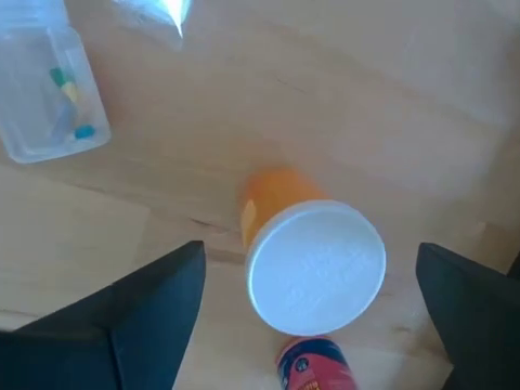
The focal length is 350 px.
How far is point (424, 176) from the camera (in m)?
0.174
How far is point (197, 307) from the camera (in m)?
0.096
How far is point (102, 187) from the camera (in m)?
0.150
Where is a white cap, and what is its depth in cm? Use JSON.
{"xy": [312, 265], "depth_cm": 10.4}
